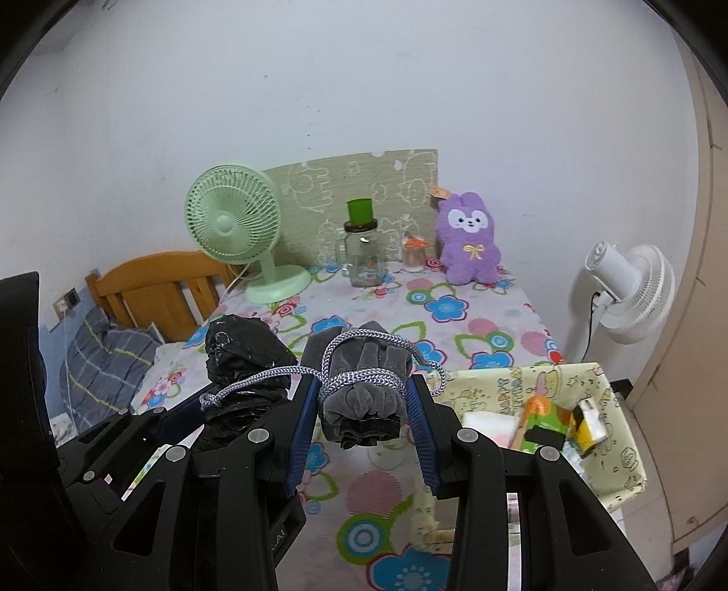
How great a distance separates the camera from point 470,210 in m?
0.565

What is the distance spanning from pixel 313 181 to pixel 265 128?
19.4 centimetres

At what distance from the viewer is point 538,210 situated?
0.589 m

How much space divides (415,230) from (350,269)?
209mm

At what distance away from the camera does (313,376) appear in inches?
4.50

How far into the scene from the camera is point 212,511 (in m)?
0.062

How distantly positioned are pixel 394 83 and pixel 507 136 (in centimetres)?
29.0

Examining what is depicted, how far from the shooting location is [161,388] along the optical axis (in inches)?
15.87

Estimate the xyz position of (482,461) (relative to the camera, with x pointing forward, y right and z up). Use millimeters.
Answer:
(64, 34, -42)

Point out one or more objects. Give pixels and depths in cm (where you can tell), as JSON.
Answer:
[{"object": "grey-white cord", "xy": [285, 370]}, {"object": "small cup", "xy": [413, 255], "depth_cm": 62.2}, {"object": "basket", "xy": [628, 437]}, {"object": "floral table", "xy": [455, 328], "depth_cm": 45.4}]

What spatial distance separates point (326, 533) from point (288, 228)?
2.232ft

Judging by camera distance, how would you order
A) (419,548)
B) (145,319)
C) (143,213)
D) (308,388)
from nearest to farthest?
(308,388) < (419,548) < (143,213) < (145,319)

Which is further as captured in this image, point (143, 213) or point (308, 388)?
point (143, 213)

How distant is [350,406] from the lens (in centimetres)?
10.4

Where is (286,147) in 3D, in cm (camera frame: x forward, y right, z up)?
(58.5, -18.3, 40.2)

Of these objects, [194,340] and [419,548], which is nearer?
[419,548]

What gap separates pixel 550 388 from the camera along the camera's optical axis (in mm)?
230

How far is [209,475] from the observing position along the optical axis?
0.202 feet
